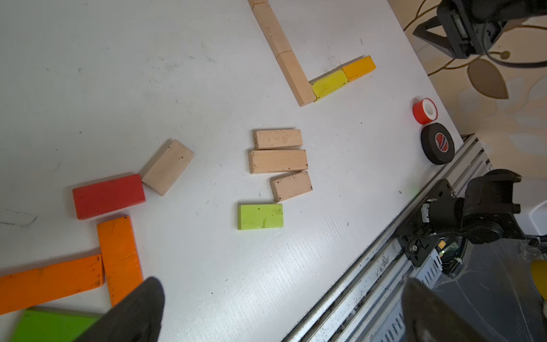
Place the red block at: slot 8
Q: Which is farther from the spot the photo was taken from, the light green block at (260, 216) or the surface at (84, 212)?
A: the light green block at (260, 216)
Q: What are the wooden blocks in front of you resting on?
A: They are resting on a white tabletop.
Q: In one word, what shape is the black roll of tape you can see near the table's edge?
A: Round
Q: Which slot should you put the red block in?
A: The red block should go in slot 8.
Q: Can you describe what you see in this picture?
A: I see colored and plain wooden blocks spread over a white tabletop, with a red tape roll and a black tape roll near the edge and some dark mechanical parts to the right.
